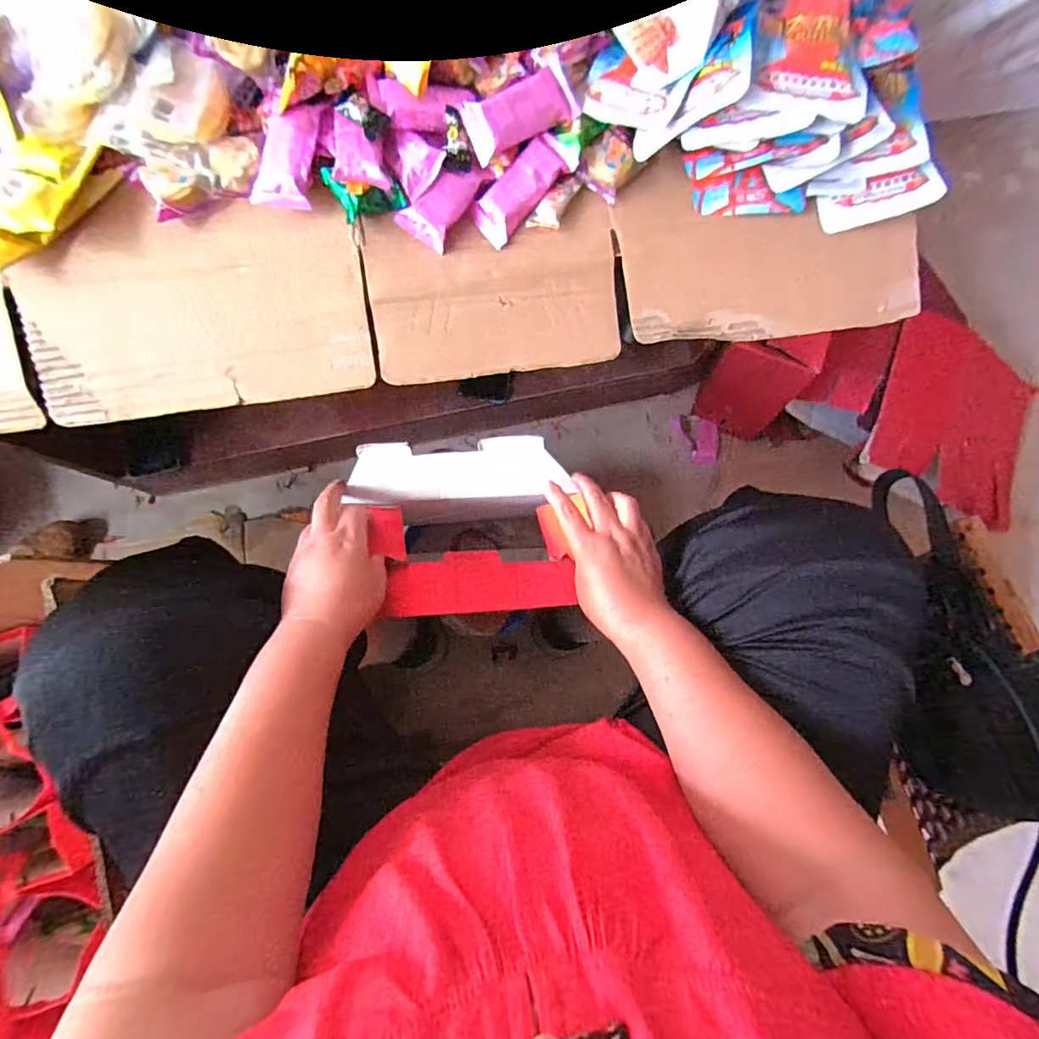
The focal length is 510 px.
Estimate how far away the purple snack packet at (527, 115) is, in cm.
42.5
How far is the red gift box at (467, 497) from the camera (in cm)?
51.9
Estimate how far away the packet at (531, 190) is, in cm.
44.2
